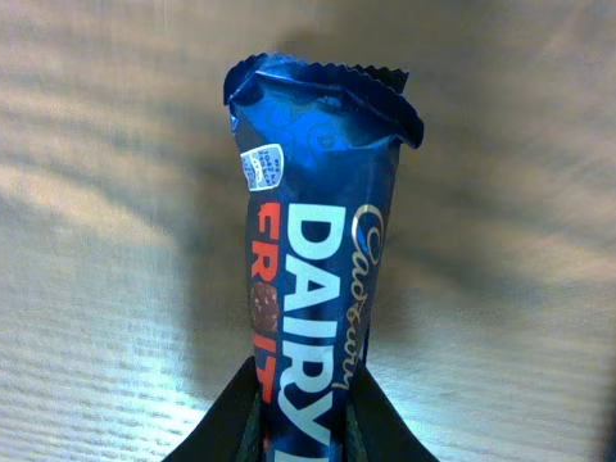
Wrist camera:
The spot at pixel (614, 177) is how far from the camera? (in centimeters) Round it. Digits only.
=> 11
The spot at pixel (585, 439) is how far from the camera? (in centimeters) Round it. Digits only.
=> 11
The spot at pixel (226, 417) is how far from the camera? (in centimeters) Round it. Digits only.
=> 6
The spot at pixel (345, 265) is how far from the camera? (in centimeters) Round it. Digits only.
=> 7
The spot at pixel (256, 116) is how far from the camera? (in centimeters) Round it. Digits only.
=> 7
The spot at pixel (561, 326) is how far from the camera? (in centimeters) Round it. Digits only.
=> 11
